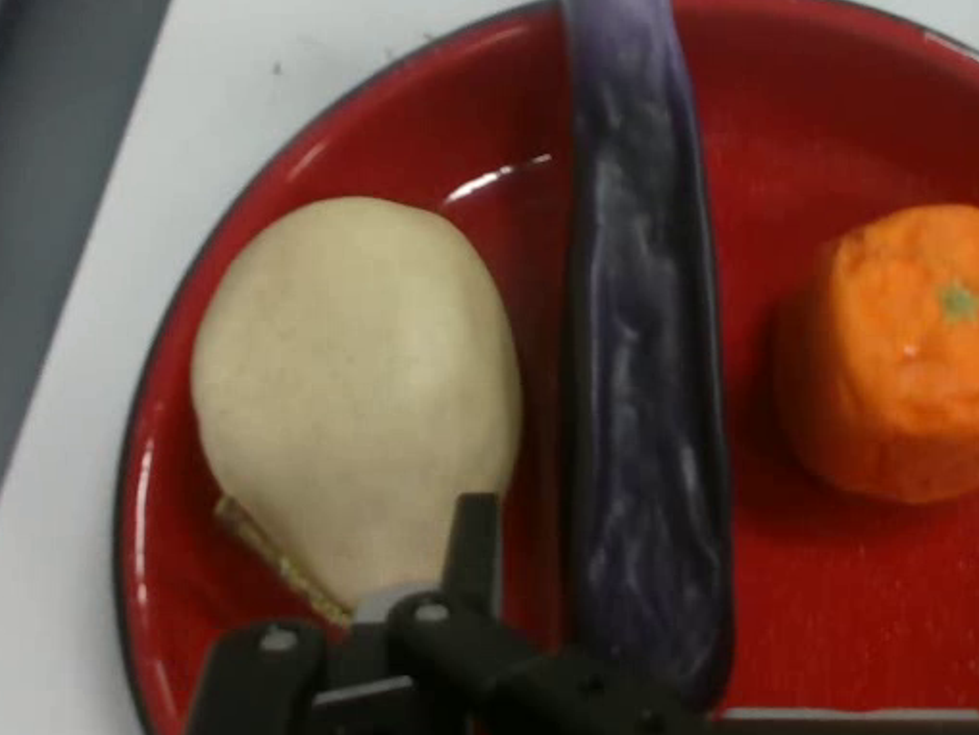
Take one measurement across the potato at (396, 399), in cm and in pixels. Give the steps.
True size ~ 7.0 cm
Edges: (200, 443), (517, 372)
Size in pixels = sqrt((517 - 200)**2 + (443 - 372)**2) = 325 px
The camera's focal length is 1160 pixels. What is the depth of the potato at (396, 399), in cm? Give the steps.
Depth = focal length * true size / size in pixels = 1160 * 7.0 / 325 = 25.0 cm
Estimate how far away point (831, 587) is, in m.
0.268
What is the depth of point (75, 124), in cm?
36.0
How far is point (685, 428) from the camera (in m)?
0.243
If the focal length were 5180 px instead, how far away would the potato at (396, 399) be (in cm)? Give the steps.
Depth = focal length * true size / size in pixels = 5180 * 7.0 / 325 = 111.6 cm
